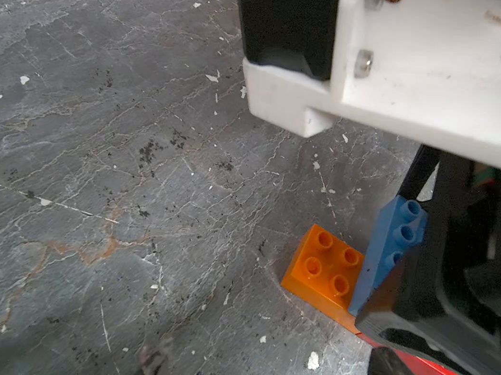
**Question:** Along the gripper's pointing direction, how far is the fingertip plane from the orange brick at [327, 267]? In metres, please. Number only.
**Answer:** 0.070

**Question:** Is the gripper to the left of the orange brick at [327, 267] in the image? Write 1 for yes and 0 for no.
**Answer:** 1

